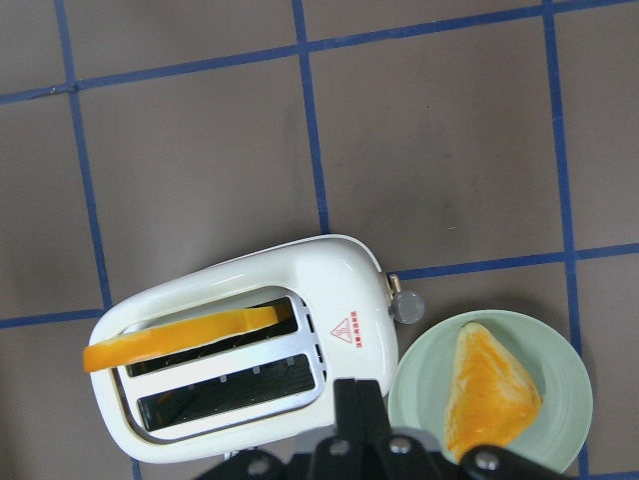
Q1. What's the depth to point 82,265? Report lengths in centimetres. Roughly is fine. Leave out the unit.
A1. 50

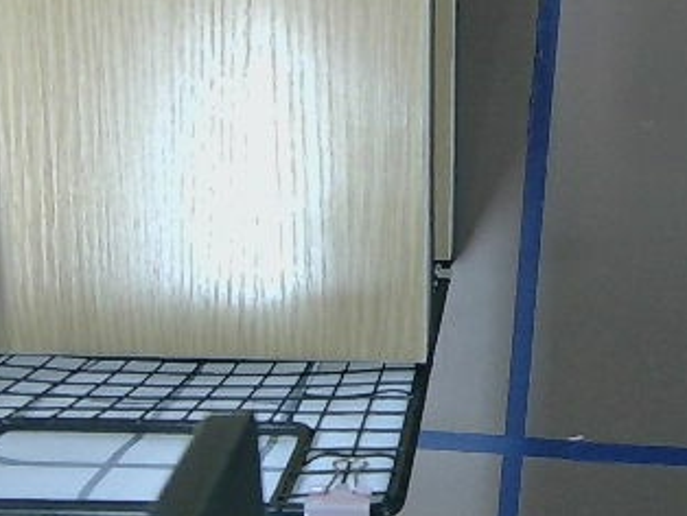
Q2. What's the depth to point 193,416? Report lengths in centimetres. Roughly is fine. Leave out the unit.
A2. 41

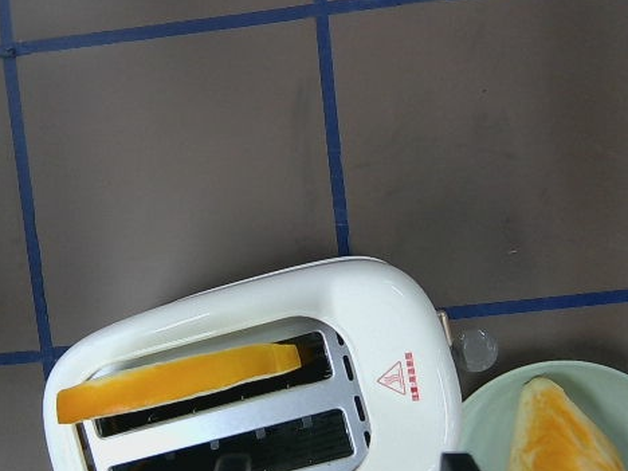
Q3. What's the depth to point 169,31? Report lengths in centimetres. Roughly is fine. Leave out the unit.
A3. 48

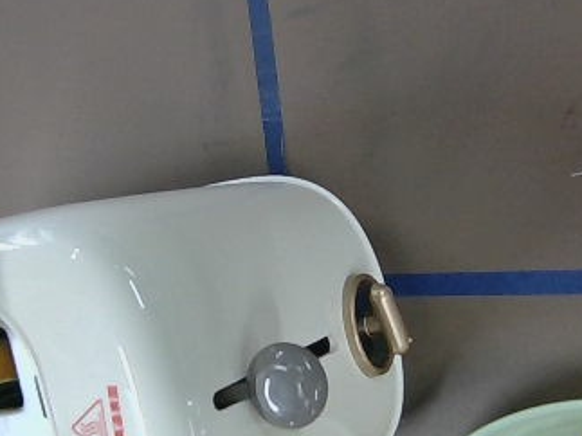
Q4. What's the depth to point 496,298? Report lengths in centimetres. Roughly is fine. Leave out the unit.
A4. 35

